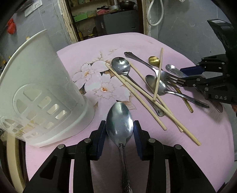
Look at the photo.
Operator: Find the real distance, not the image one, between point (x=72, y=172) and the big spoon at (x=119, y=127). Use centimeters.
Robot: roughly 9.7 cm
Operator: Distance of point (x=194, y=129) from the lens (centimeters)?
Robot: roughly 9.8 cm
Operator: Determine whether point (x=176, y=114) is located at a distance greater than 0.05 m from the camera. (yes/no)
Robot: yes
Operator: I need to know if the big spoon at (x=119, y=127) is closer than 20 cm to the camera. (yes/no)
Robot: yes
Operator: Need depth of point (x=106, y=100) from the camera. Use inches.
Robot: roughly 5.8 in
